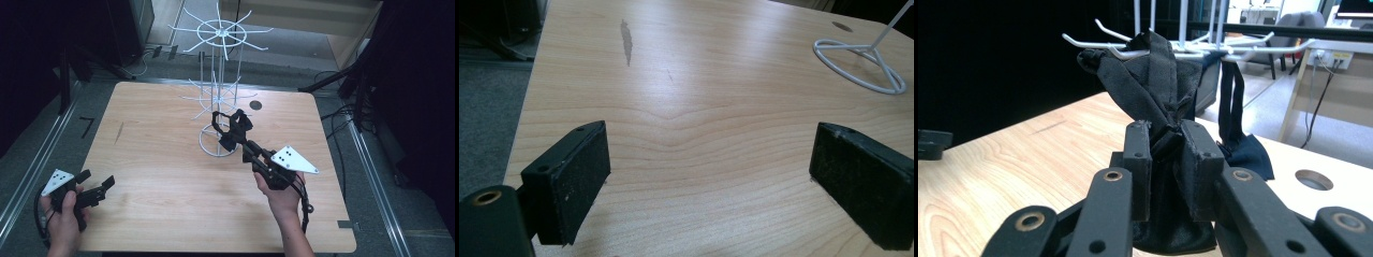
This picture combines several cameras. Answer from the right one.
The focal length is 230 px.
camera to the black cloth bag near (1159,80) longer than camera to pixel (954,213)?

No.

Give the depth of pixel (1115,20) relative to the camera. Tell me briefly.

Depth: 136.6cm.

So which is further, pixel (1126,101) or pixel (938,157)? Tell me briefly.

I'd go with pixel (938,157).

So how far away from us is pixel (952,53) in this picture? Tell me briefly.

85.7cm, roughly.

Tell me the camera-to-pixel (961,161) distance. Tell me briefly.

Close to 40.8cm.

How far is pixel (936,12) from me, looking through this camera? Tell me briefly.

Somewhere near 79.6cm.

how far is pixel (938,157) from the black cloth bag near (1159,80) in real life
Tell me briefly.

Estimated: 36.4cm.

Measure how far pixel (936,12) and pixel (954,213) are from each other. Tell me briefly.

Approximately 84.7cm.

